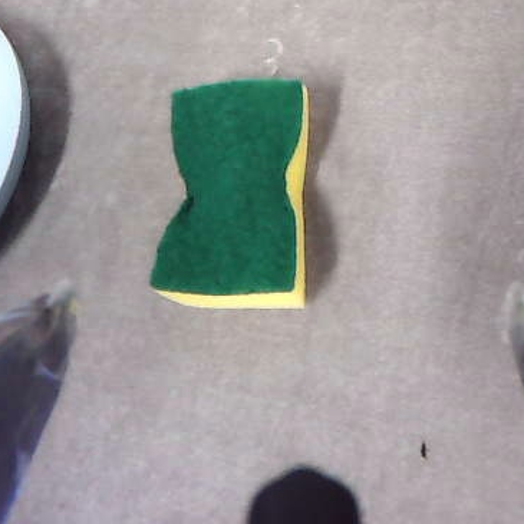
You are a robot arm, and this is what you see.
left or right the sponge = Left
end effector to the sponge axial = 0.13 m
